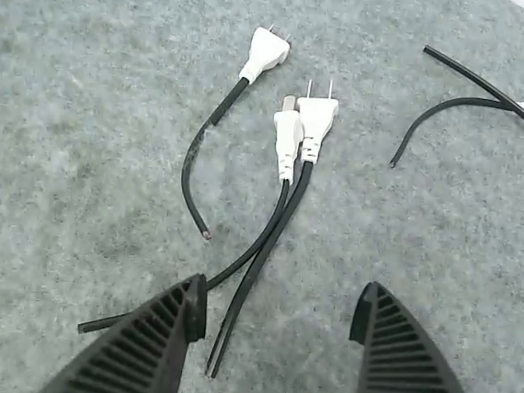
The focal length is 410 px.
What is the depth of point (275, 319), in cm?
19.8
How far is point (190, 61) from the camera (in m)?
0.244
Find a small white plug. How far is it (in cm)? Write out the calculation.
Position in the image: (269, 49)
Edges: (257, 78), (274, 35)
Apparent span = √((274 - 257)² + (78 - 35)²) = 46 px
True span ≈ 3.0 cm
Distance = focal length × true span / apparent span = 410 × 3.0 / 46 = 26.7 cm
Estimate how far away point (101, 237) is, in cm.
19.4
